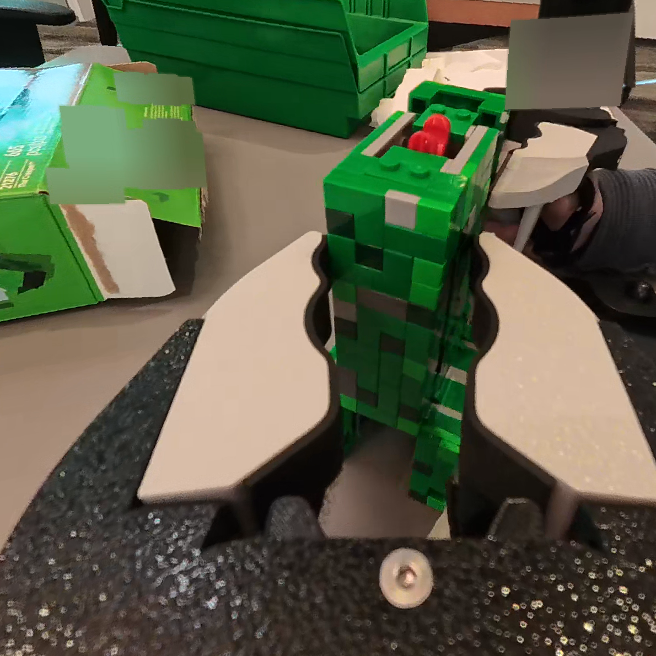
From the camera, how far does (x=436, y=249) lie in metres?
0.10

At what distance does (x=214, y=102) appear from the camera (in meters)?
0.49

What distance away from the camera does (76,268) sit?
266 mm

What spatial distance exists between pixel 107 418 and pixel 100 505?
16 mm

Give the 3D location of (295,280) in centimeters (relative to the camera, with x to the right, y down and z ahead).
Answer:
(-0.7, -1.2, 10.6)

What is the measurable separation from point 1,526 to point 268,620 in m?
0.20

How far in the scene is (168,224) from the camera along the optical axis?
34.6 cm

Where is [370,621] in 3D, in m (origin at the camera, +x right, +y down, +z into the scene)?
(0.005, 0.030, 0.051)

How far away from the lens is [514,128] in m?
0.21

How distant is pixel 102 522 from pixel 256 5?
44.2cm

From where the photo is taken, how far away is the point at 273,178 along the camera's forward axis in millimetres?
388

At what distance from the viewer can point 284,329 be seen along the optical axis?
9.3 cm

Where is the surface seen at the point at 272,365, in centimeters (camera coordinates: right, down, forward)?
(-0.9, 0.6, 8.6)

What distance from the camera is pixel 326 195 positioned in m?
0.11

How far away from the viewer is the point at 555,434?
2.67 inches

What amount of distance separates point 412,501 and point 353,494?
2.5cm
